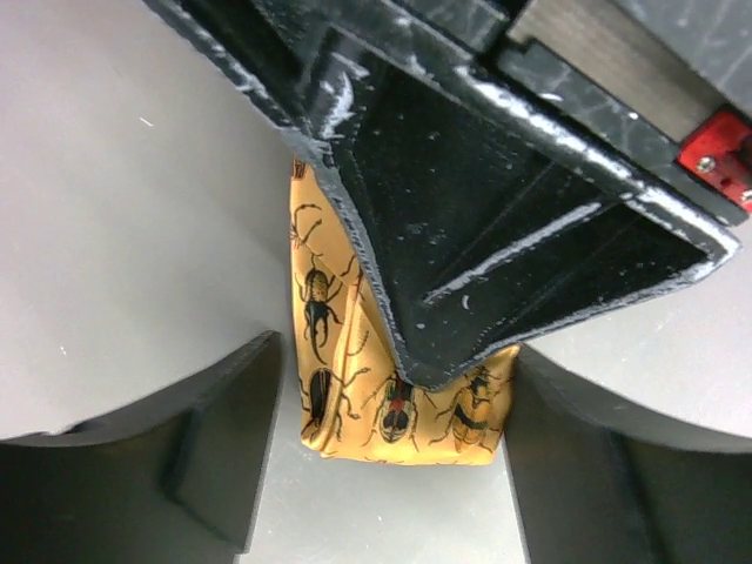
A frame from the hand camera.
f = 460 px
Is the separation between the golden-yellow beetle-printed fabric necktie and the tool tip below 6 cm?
yes

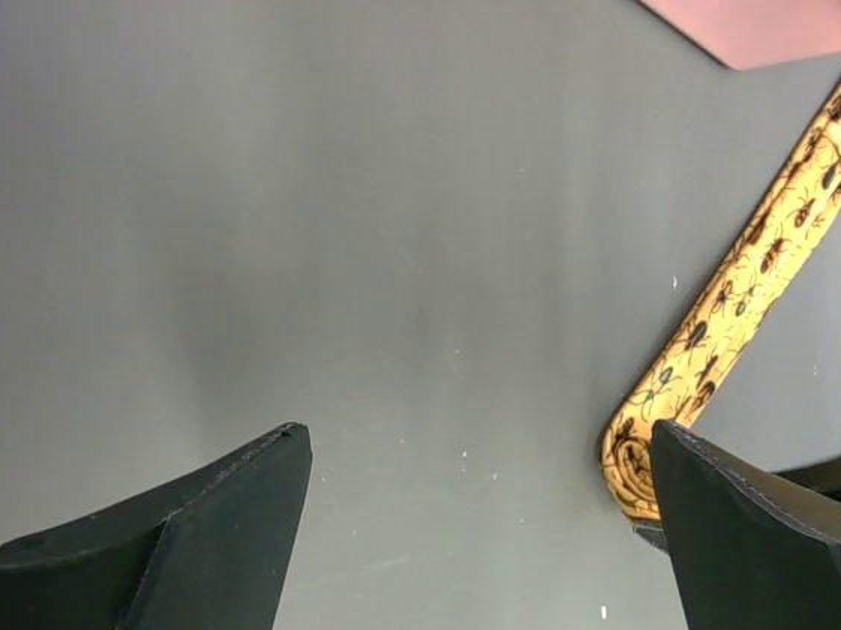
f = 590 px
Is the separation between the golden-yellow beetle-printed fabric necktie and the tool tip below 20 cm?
no

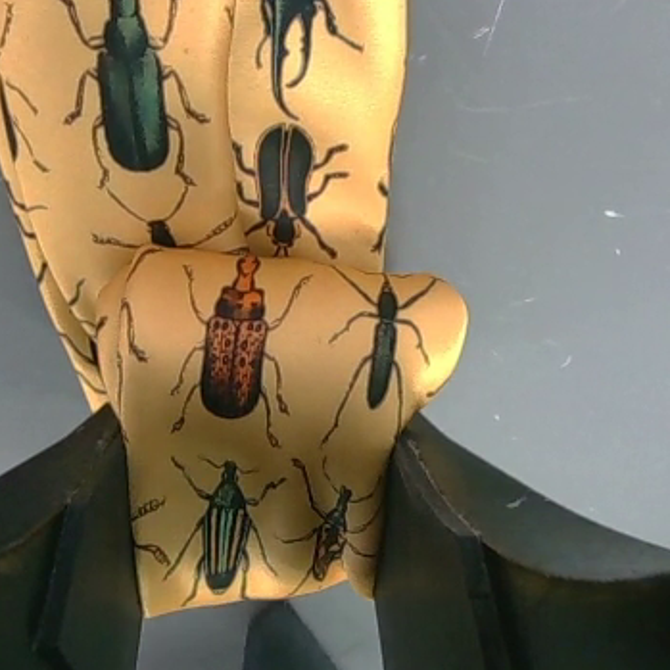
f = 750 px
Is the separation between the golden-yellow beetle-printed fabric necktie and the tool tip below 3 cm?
no

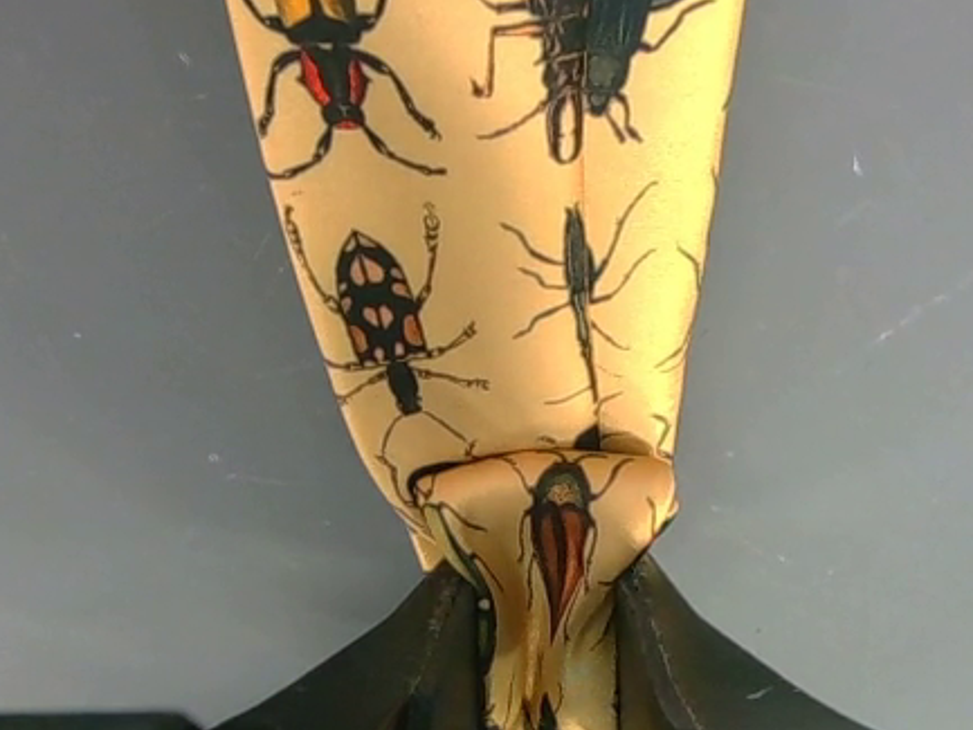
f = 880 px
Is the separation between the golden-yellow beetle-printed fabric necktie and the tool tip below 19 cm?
yes

